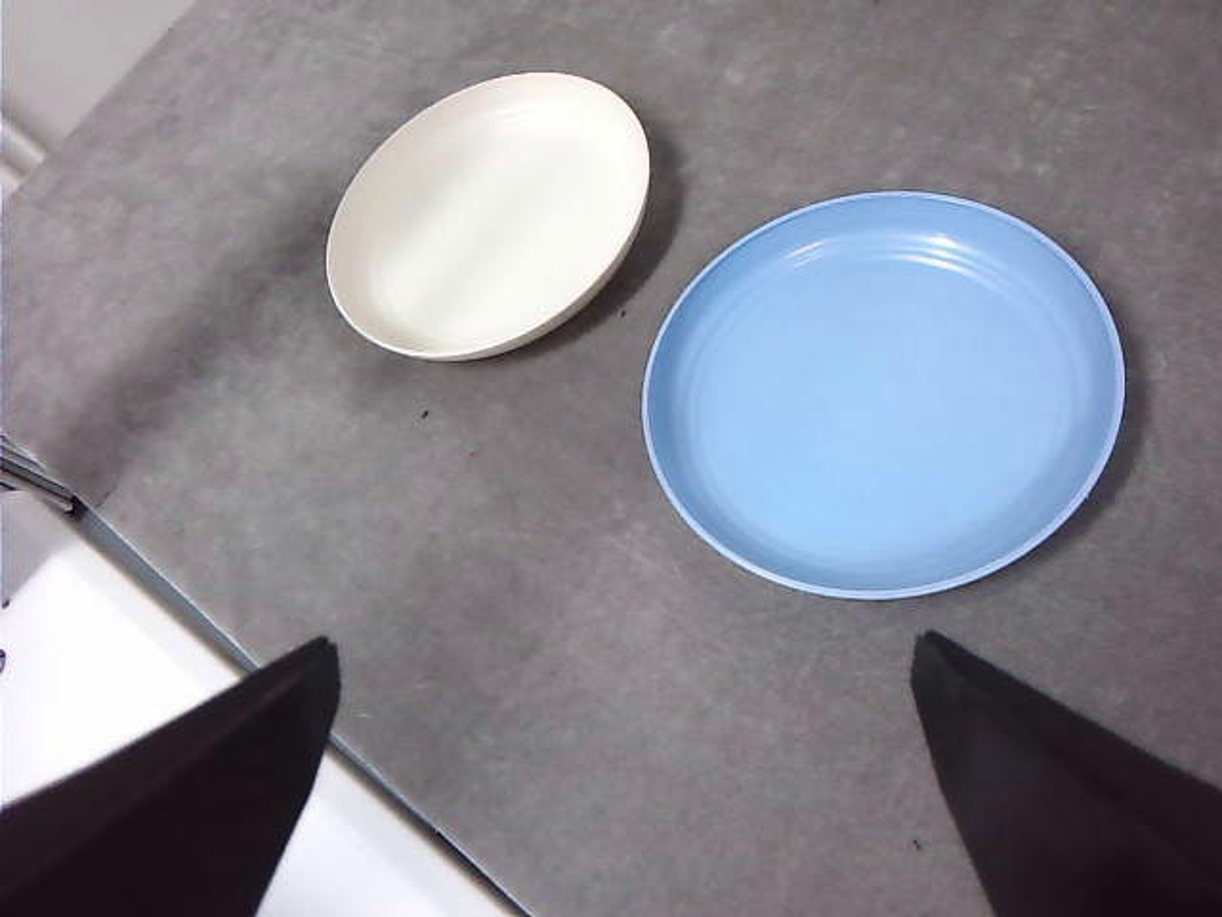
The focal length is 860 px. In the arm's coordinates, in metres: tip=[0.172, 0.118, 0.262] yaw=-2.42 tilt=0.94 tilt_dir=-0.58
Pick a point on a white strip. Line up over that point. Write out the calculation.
White strip: at (115, 705)
Spot straight below the gripper: (845, 847)
Error right in the image ~ -0.360 m
Error up in the image ~ 0.075 m
Image right, in the arm's axes = (cos(yaw), sin(yaw)) = (cos(-2.42), sin(-2.42)) = (-0.751, -0.661)
Image up, in the arm's axes = (-sin(yaw), cos(yaw)) = (0.661, -0.751)
Move = error right * image right + error up * image up = -0.360 * (-0.751, -0.661) + 0.075 * (0.661, -0.751) = (0.320, 0.182) m
New position = tip + move = (0.172, 0.118) + (0.320, 0.182) = (0.492, 0.300) m
Distance to move = sqrt(0.320**2 + 0.182**2) = 0.368 m
Lined up already (within 0.02 m)? 0.368 >= 0.02, so no
